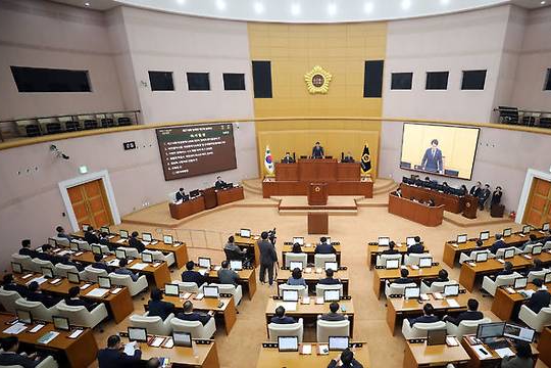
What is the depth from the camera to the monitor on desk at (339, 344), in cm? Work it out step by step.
Edges: (328, 343), (349, 343)
Actual span across the line of sight ≈ 38.4 cm
Span in pixels = 349 − 328 = 21 px
Focal length ≈ 310 px
Distance from the camera = focal length × actual span ÷ span in pixels = 310 × 38.4 ÷ 21 = 566.9 cm
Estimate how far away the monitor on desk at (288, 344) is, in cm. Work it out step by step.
Edges: (277, 344), (298, 344)
Actual span across the line of sight ≈ 38.1 cm
Span in pixels = 298 − 277 = 21 px
Distance from the camera = focal length × actual span ÷ span in pixels = 310 × 38.1 ÷ 21 = 562.4 cm
